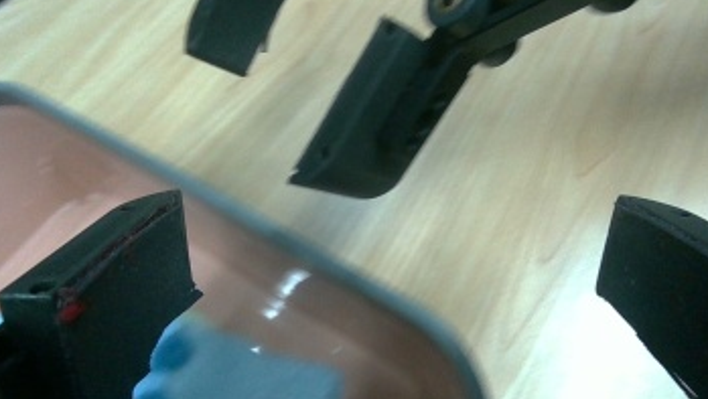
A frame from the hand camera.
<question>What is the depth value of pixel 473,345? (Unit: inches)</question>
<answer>About 8.2in.</answer>
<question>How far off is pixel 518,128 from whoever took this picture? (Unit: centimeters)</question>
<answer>26.5cm from the camera.</answer>
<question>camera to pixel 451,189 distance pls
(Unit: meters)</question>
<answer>Maybe 0.249m.</answer>
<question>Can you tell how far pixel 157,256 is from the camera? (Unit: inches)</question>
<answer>The depth is 3.0in.</answer>
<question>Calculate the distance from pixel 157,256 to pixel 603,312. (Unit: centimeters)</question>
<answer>It comes to 20.9cm.</answer>
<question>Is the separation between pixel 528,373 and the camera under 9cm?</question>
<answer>No.</answer>
